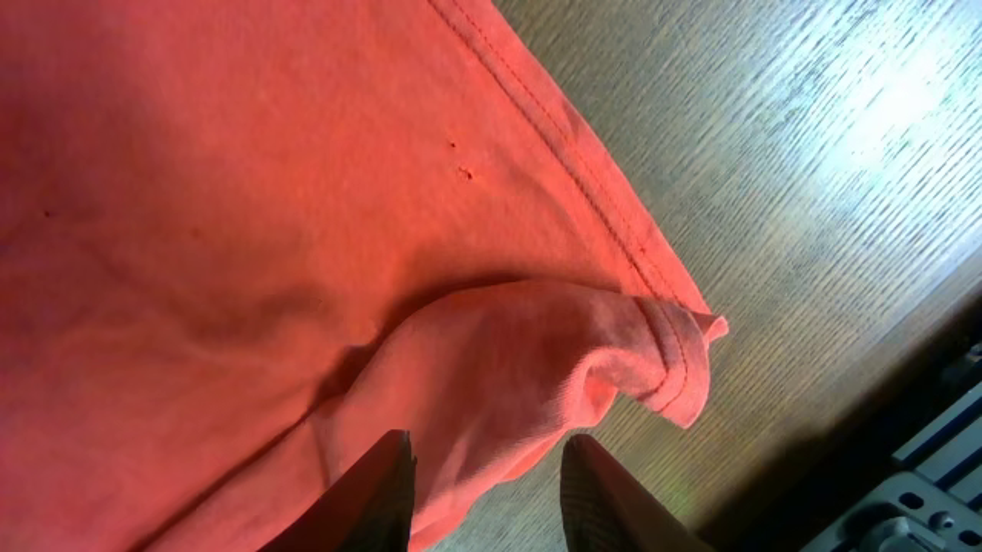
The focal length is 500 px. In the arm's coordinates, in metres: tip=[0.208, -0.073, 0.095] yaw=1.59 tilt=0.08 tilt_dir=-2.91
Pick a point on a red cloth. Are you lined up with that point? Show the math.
Red cloth: pixel (318, 204)
Where the gripper would land: (491, 294)
Error right in the image: about -0.067 m
Error up in the image: about 0.025 m
Image right, in the arm's axes = (cos(yaw), sin(yaw)) = (cos(1.59), sin(1.59)) = (-0.019, 1.000)
Image up, in the arm's axes = (-sin(yaw), cos(yaw)) = (-1.000, -0.019)
Move = error right * image right + error up * image up = -0.067 * (-0.019, 1.000) + 0.025 * (-1.000, -0.019) = (-0.024, -0.067) m
Goal = tip + move = (0.208, -0.073) + (-0.024, -0.067) = (0.184, -0.140) m
Length of the move = sqrt((-0.024)^2 + (-0.067)^2) = 0.071 m
Lined up (within 0.02 m)? 0.071 >= 0.02, so no
